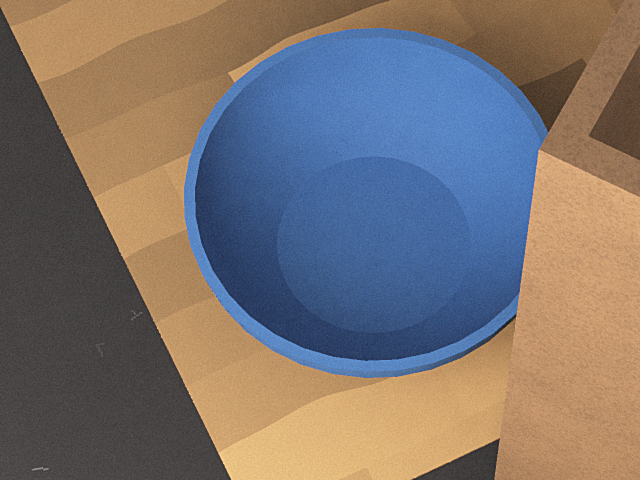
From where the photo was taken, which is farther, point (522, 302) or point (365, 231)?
point (365, 231)

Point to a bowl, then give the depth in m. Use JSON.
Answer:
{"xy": [366, 201], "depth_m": 0.682}

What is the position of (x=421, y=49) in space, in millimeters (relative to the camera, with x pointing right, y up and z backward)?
(28, 53, -668)

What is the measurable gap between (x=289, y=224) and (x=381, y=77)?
0.049 meters

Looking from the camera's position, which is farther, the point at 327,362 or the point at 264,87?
the point at 264,87

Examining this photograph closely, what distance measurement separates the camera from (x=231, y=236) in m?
0.667

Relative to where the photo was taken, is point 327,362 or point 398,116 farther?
point 398,116

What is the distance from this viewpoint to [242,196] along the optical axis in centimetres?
67.3

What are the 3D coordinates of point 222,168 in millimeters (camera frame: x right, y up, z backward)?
(-27, 20, -667)

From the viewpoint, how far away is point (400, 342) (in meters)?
0.660

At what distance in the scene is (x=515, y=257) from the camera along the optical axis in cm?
66.1

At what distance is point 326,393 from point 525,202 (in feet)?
0.251

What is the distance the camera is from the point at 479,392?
661mm

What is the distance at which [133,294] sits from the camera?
67.7 centimetres

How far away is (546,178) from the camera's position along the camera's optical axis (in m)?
0.455

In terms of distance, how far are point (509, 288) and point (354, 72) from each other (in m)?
0.077

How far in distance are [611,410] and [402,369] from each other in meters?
0.098

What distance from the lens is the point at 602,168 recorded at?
0.444 m
